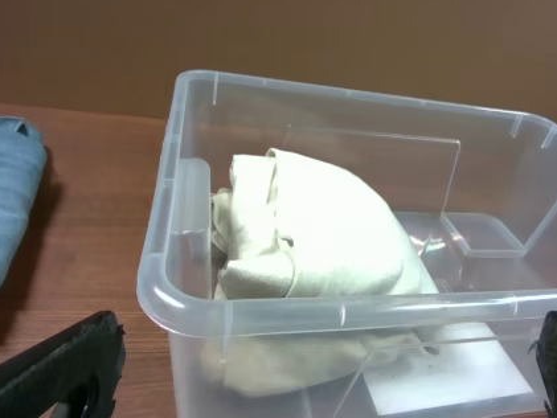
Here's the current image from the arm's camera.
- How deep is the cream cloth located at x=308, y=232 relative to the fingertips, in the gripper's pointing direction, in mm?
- 172mm
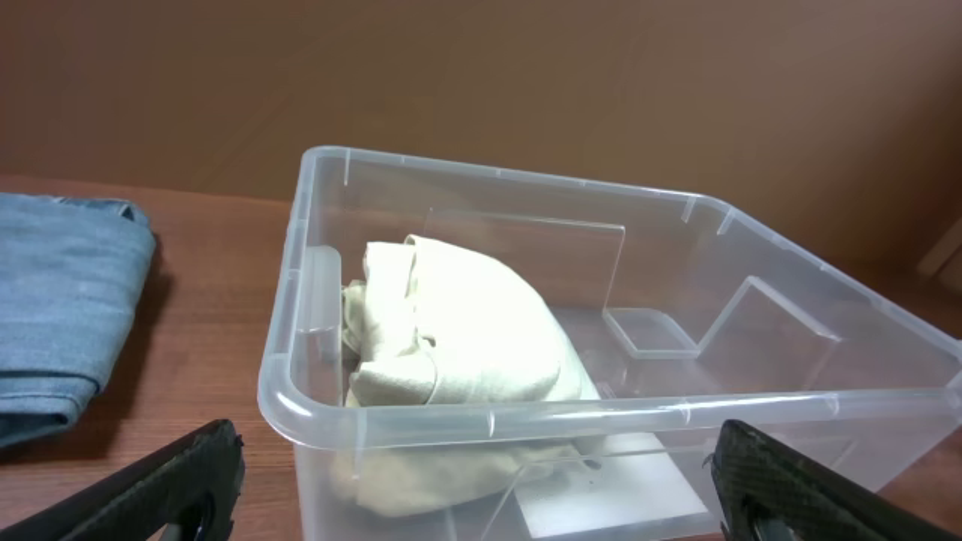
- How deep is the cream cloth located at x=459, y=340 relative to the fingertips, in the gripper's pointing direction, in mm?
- 160mm
